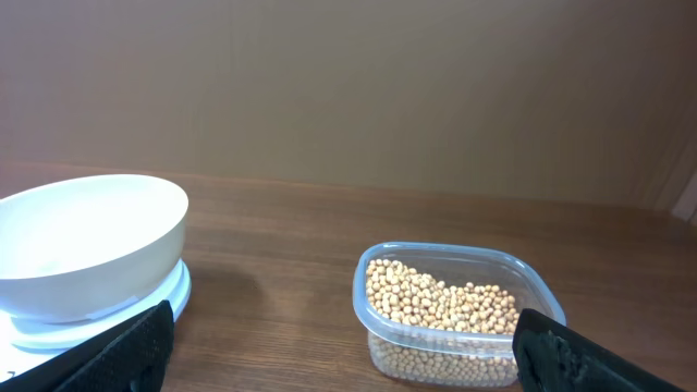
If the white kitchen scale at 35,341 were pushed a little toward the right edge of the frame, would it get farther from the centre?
No
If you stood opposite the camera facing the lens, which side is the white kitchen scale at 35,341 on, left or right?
Right
